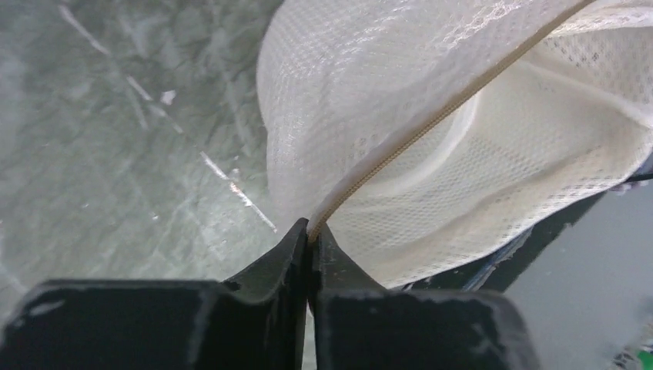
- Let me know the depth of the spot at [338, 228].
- 7.8 in from the camera.
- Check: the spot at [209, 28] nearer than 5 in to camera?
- No
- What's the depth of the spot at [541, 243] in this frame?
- I'd say 15.1 in.
